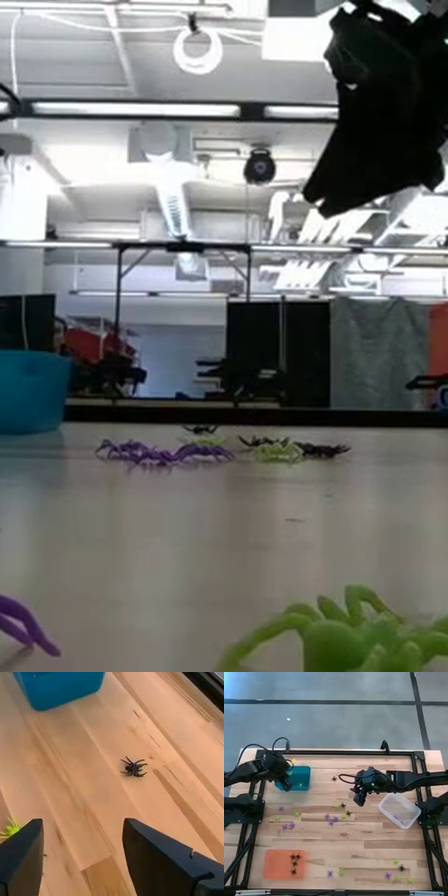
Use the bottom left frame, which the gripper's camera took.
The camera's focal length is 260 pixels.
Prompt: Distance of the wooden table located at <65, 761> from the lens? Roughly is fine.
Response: 328 mm

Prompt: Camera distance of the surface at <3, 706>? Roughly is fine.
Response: 356 mm

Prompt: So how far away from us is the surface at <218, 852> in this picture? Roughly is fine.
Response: 301 mm

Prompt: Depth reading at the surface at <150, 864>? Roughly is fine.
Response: 84 mm

